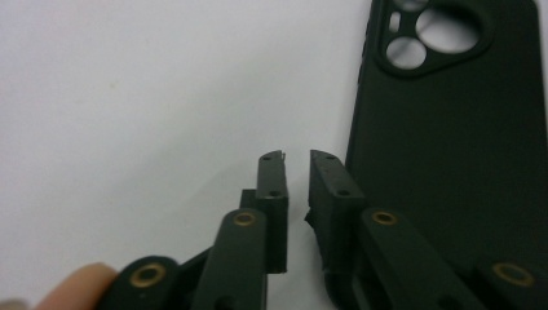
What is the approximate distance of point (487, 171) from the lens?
0.097 m

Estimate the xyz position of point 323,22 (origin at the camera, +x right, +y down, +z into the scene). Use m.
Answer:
(0.030, -0.079, 0.167)

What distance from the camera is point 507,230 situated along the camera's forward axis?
9.0cm

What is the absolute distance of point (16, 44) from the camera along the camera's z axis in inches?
7.02

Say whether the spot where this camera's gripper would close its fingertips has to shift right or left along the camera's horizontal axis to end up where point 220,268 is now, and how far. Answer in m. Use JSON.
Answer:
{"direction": "left", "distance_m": 0.021}

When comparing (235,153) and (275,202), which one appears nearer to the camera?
(275,202)

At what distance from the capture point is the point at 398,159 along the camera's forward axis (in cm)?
10.2

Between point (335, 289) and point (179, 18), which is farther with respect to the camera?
point (179, 18)

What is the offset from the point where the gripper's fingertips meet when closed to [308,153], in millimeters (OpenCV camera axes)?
(7, -9, 22)

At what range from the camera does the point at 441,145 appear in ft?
0.338

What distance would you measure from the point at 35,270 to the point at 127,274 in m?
0.099

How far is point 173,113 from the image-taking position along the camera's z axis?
0.150 meters

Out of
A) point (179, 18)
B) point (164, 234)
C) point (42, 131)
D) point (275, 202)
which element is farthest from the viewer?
point (179, 18)

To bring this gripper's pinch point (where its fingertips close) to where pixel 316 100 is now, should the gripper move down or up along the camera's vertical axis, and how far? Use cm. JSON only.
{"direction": "up", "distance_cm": 3.6}

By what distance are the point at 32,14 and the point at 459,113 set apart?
260 millimetres

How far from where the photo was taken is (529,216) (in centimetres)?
9.1

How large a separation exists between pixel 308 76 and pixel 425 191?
0.086 metres

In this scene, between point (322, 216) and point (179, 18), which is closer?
point (322, 216)

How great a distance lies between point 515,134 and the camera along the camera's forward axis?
103 millimetres

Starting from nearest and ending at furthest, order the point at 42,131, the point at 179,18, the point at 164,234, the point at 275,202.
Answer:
the point at 275,202, the point at 164,234, the point at 42,131, the point at 179,18

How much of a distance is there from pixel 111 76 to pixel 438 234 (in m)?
0.180

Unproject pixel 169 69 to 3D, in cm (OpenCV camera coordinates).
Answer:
(-6.0, -5.0, 16.2)

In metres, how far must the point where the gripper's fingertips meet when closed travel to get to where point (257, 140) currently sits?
0.035

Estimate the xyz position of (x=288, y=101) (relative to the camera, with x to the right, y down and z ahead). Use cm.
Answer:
(0.8, -2.8, 14.7)

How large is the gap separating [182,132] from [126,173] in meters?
0.034

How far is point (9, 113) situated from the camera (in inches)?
6.19

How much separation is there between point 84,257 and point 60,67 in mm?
117
